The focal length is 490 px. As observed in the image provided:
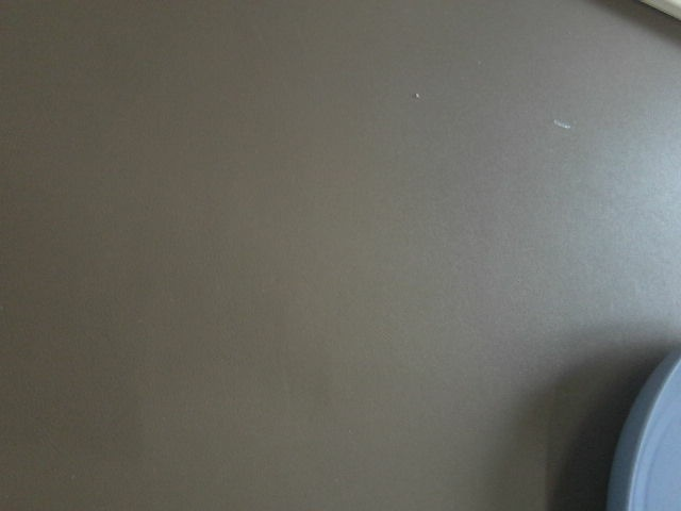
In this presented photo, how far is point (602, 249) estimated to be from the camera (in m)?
0.273

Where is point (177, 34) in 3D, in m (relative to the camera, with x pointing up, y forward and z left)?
(0.094, 0.207, 0.069)

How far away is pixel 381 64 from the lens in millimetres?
241

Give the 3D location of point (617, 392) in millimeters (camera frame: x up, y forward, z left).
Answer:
(-71, 263, -147)

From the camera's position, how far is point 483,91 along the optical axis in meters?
0.260

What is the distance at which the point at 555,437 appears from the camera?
0.806 ft

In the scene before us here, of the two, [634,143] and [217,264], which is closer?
[217,264]

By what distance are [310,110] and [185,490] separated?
16.5 centimetres

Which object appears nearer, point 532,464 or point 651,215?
point 532,464

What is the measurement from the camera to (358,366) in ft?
0.707

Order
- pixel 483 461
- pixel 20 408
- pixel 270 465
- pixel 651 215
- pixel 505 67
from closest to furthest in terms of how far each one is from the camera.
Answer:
pixel 20 408 → pixel 270 465 → pixel 483 461 → pixel 505 67 → pixel 651 215

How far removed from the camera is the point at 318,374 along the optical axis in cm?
20.9

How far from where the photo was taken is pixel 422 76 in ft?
0.815

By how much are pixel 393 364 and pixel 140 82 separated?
159 mm

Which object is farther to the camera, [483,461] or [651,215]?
[651,215]

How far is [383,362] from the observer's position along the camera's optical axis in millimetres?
220

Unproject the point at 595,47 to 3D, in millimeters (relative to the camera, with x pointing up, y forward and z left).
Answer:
(125, 293, -151)

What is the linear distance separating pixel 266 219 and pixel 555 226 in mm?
156

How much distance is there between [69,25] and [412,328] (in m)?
0.189

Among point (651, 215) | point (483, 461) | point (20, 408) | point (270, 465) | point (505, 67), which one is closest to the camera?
point (20, 408)

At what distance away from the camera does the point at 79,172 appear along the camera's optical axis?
18.8 centimetres

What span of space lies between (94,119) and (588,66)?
26.6 centimetres

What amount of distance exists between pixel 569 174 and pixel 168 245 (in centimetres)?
21.3
